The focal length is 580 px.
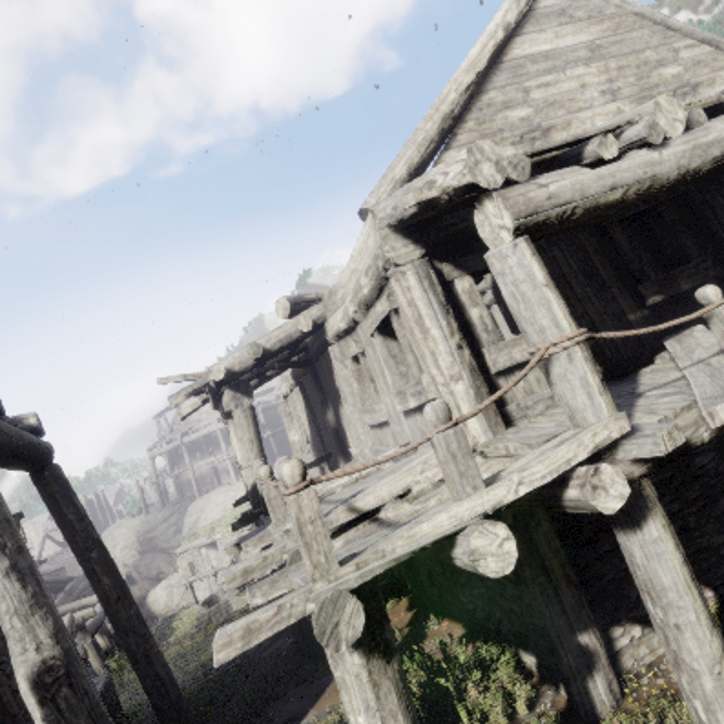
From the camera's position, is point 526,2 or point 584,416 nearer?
point 584,416

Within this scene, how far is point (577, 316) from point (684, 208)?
2.56 meters

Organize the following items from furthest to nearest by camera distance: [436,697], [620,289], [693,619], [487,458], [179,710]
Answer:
[179,710] > [620,289] > [436,697] > [487,458] > [693,619]

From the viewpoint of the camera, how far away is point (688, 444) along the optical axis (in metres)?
4.49

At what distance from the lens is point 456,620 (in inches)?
370

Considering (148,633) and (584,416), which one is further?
(148,633)

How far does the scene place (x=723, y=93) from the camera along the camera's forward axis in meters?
5.96

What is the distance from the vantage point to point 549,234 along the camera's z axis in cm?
515

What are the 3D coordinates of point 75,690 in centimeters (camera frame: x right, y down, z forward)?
(-233, 266, 506)

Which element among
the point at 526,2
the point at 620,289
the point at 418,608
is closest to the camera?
the point at 620,289

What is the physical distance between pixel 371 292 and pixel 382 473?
2.45m

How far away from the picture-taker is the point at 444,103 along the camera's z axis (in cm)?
782

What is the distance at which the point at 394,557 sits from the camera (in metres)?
3.78

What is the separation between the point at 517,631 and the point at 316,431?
9186mm

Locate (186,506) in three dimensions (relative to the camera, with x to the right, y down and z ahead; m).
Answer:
(-14.22, 11.59, 49.16)

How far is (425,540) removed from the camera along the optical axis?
384cm

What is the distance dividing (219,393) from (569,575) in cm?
872

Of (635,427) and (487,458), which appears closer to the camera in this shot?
(635,427)

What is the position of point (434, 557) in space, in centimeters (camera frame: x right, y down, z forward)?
(57, 147, 455)

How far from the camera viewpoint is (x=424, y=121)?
7.79 metres

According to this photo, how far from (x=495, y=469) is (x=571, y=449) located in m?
1.53

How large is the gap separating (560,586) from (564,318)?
10.1 feet

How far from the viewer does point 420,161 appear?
7.60 m
